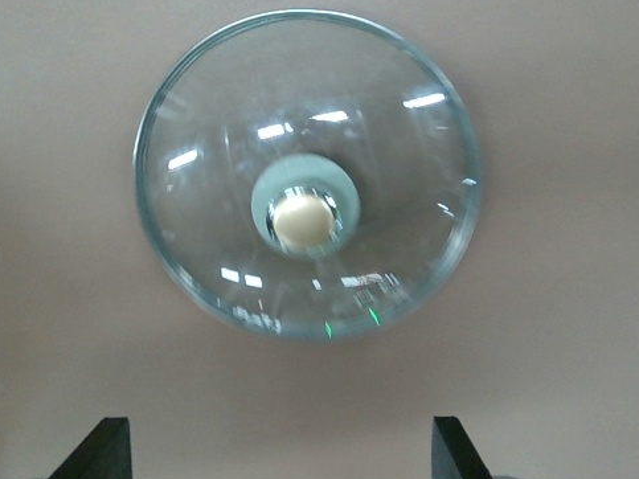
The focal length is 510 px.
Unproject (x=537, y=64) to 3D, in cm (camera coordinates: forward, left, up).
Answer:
(33.0, -14.1, 11.3)

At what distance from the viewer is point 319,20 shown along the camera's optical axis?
321mm

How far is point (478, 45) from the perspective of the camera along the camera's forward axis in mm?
326

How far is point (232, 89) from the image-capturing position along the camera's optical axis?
13.29 inches

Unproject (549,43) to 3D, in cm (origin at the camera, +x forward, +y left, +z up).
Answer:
(32.5, -14.7, 12.5)

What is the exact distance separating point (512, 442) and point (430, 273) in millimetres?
185

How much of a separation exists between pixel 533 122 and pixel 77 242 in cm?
33.8

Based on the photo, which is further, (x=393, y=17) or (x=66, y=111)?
(x=66, y=111)

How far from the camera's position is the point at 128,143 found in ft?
1.157

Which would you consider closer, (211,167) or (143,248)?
(211,167)

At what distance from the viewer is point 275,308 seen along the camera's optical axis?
399 millimetres

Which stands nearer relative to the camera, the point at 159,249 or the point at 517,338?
the point at 159,249

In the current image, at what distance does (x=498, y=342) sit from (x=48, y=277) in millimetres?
356

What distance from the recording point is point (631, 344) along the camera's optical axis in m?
0.408

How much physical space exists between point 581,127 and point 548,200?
0.175 ft

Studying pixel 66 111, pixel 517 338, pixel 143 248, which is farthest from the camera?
pixel 517 338

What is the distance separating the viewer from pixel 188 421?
0.443 metres

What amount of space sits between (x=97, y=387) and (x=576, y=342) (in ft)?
1.297

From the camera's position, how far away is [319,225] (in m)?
0.323

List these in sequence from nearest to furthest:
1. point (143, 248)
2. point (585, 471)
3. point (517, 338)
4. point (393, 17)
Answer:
point (393, 17), point (143, 248), point (517, 338), point (585, 471)

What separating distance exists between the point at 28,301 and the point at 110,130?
0.522 feet

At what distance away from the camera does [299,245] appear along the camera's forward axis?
33.1 centimetres

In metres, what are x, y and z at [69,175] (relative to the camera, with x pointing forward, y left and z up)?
(0.362, 0.178, 0.046)
